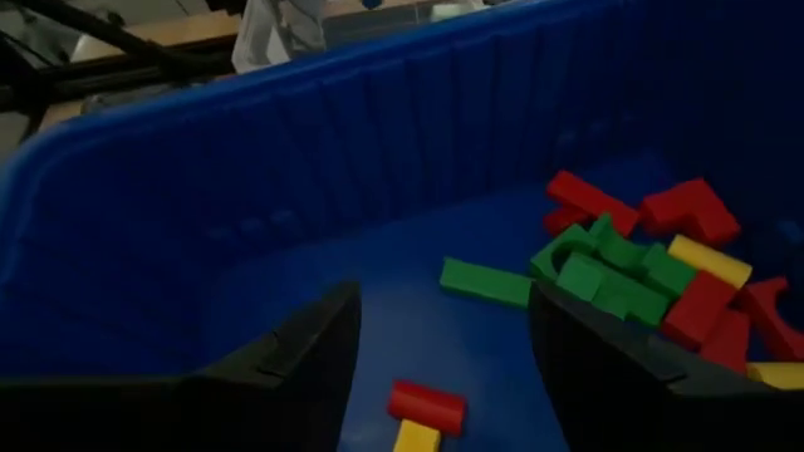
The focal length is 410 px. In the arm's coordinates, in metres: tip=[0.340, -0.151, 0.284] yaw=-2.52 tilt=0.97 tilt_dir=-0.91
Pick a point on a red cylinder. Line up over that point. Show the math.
Red cylinder: pixel (427, 406)
Spot straight below the gripper: (438, 434)
Gap right in the picture ≈ -0.008 m
Gap up in the picture ≈ 0.020 m
Picture right, in the arm's axes = (cos(yaw), sin(yaw)) = (cos(-2.52), sin(-2.52)) = (-0.813, -0.582)
Picture up, in the arm's axes = (-sin(yaw), cos(yaw)) = (0.582, -0.813)
Move = gap right × picture right + gap up × picture up = -0.008 × (-0.813, -0.582) + 0.020 × (0.582, -0.813) = (0.018, -0.012) m
Goal = tip + move = (0.340, -0.151) + (0.018, -0.012) = (0.358, -0.163) m
Distance to move = √(0.018² + (-0.012)²) = 0.022 m
Already lined up (within 0.02 m)? 0.022 ≥ 0.02, so no
